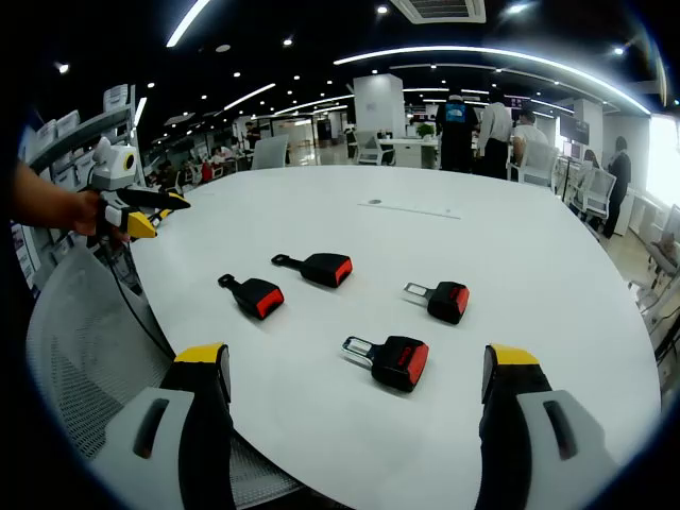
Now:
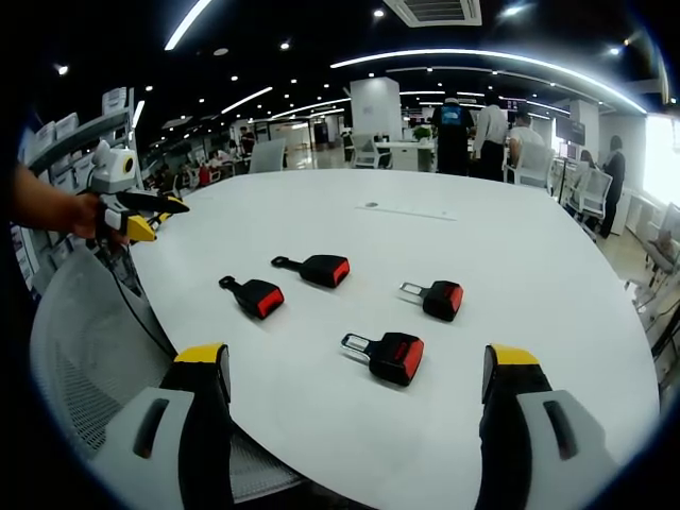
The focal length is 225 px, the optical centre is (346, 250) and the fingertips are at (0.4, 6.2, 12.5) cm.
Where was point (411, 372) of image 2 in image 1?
[415, 378]
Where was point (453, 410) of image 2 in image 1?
[457, 416]
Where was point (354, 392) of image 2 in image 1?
[354, 395]
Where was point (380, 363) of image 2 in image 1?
[383, 369]
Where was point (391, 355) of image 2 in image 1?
[395, 360]
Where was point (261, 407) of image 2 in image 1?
[260, 407]
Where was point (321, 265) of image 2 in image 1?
[323, 263]
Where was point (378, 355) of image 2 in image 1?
[381, 360]
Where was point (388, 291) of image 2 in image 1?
[391, 292]
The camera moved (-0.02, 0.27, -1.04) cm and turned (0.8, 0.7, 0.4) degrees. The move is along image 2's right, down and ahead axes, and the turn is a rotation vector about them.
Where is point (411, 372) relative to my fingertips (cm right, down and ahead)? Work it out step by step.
In image 1: (415, 378)
Lens distortion: too large to triangulate
Depth by eye ≈ 19.1 cm
Right of the camera ≈ 6.3 cm
Down from the camera ≈ 11.9 cm
From the fingertips = (right, down, depth) - fingertips = (6.3, 11.9, 19.1) - (0.4, 6.2, 12.5) = (5.9, 5.7, 6.6) cm
Would closing now pinch that exact spot? no
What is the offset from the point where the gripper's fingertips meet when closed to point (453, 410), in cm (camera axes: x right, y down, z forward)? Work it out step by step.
In image 1: (457, 416)
Lens distortion: too large to triangulate
Depth by eye ≈ 15.7 cm
Right of the camera ≈ 10.2 cm
Down from the camera ≈ 15.3 cm
From the fingertips = (right, down, depth) - fingertips = (10.2, 15.3, 15.7) - (0.4, 6.2, 12.5) = (9.8, 9.1, 3.2) cm
Would closing now pinch that exact spot? no
